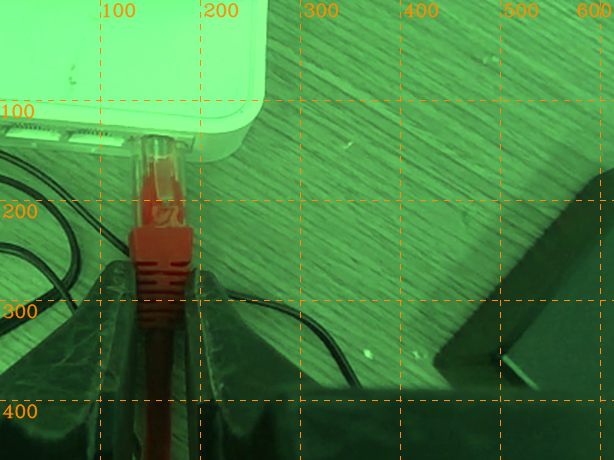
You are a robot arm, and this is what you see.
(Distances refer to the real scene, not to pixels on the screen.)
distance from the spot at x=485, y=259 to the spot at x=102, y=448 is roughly 4.9in
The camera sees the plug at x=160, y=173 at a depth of 5.4in.
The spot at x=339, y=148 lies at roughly 6.8in from the camera.
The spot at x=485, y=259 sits 6.9in from the camera.
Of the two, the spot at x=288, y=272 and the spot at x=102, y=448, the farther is the spot at x=288, y=272.
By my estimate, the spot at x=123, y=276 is 5.1in from the camera.
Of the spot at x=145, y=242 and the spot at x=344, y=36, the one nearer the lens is the spot at x=145, y=242.
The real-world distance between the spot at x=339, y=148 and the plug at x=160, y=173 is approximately 2.1in.
